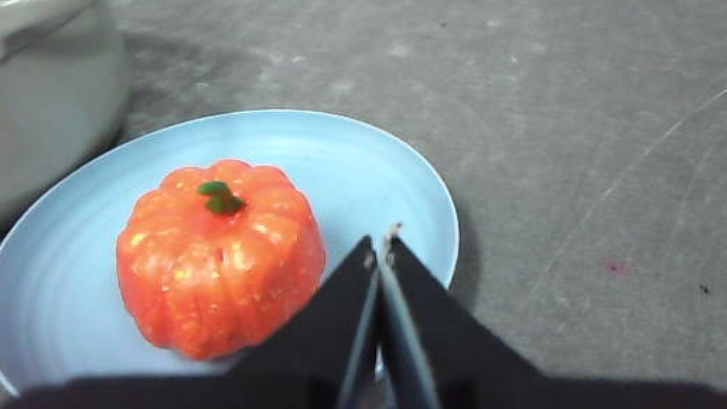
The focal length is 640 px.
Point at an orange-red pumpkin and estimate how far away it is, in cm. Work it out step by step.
Position in the image: (219, 258)
Edges: (122, 296), (312, 216)
Size in the image = sqrt((312 - 122)^2 + (296 - 216)^2) = 206 px
Actual size: about 7.5 cm
Distance from the camera = focal length * actual size / size in the image = 640 * 7.5 / 206 = 23.3 cm
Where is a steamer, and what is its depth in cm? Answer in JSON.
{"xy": [0, 132], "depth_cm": 28.3}
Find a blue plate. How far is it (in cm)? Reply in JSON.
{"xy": [355, 160], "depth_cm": 34.1}
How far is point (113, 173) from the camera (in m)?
0.330
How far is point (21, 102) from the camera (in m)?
0.287
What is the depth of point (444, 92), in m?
0.420
